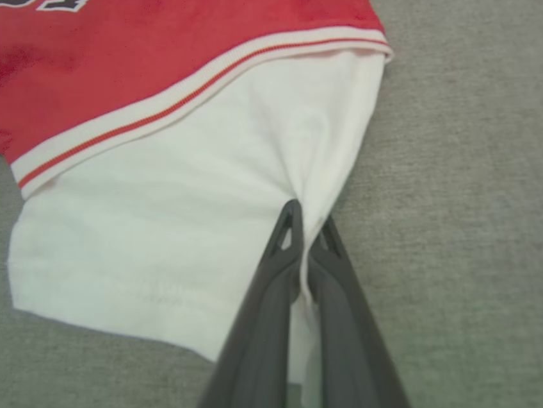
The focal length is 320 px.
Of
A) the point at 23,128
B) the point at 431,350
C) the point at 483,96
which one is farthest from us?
the point at 23,128

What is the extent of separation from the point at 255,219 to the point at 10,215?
105 mm

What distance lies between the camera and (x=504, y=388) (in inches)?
3.23

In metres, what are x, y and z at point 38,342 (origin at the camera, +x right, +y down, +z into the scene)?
(-0.081, 0.048, 0.117)

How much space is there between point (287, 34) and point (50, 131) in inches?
4.18

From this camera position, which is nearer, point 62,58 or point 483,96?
point 483,96

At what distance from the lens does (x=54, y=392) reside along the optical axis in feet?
0.360

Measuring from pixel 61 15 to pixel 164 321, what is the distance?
153 millimetres

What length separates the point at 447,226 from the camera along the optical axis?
0.099 m

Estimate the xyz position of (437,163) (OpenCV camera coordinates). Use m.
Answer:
(0.059, -0.014, 0.106)

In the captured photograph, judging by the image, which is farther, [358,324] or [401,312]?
[401,312]

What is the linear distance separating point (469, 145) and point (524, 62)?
4.9 cm

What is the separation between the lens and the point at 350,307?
0.067 metres

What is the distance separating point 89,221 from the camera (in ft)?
0.404

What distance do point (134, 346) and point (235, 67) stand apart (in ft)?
0.357

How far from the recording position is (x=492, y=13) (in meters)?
0.127

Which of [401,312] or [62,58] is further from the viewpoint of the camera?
[62,58]

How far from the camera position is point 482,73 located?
0.116 metres

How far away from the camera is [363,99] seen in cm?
11.3

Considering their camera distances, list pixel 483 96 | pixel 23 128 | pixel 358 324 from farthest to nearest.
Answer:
pixel 23 128, pixel 483 96, pixel 358 324

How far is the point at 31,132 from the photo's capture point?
0.140 meters

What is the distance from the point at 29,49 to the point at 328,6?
0.138 meters

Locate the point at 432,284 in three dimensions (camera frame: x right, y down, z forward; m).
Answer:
(0.050, 0.025, 0.094)
